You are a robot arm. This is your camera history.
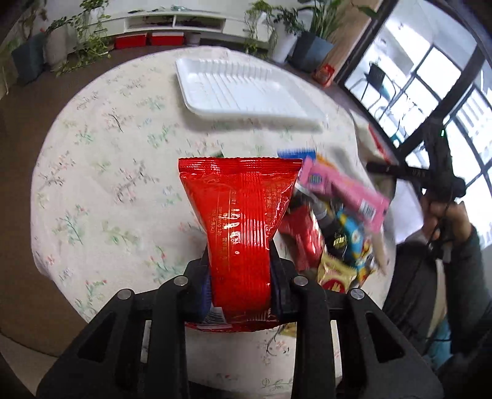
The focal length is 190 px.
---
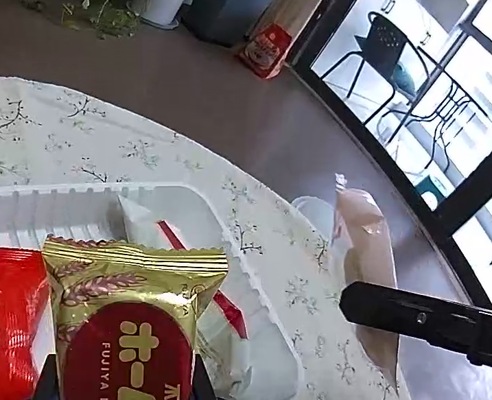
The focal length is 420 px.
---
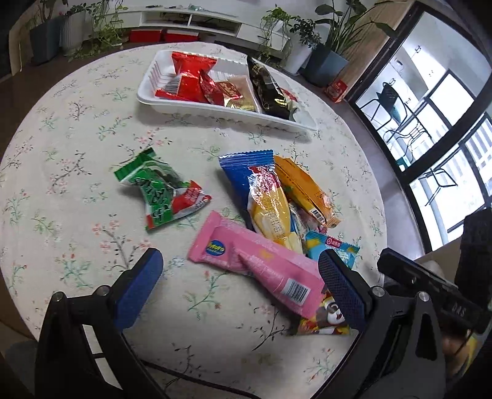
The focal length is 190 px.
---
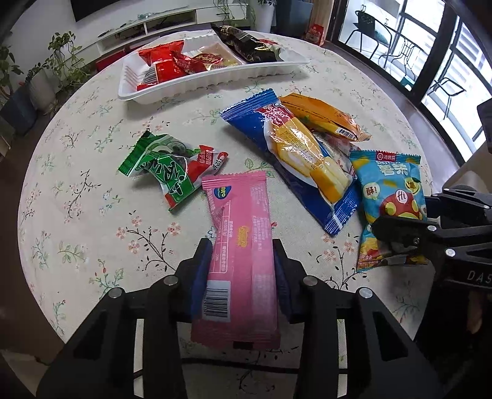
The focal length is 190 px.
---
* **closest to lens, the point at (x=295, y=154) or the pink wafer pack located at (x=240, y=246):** pink wafer pack located at (x=240, y=246)
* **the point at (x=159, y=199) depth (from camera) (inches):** 5.7
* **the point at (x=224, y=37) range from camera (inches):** 8.9
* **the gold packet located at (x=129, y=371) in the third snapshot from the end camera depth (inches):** 3.6
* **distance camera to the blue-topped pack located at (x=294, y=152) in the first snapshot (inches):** 10.1
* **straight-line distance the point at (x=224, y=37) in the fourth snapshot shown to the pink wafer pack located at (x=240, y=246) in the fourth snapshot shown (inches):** 12.3
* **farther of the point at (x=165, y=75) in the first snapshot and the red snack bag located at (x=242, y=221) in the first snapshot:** point at (x=165, y=75) in the first snapshot
